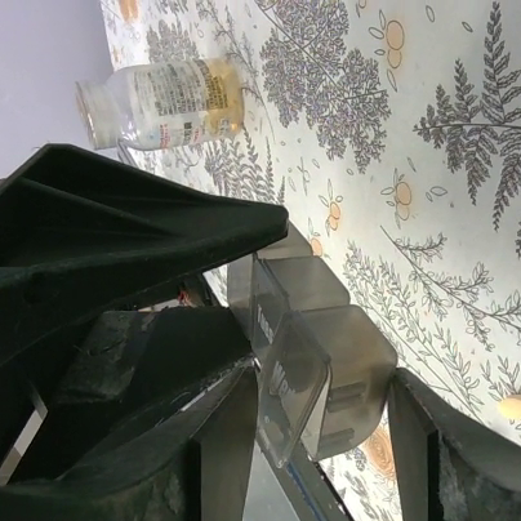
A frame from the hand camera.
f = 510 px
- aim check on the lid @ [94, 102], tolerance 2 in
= no
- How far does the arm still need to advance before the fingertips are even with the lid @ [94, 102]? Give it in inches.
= 7.9
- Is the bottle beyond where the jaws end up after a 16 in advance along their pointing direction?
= no
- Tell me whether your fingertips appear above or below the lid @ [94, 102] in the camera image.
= below
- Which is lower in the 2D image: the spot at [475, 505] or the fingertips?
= the spot at [475, 505]
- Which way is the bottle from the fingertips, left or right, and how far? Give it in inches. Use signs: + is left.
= 3.3
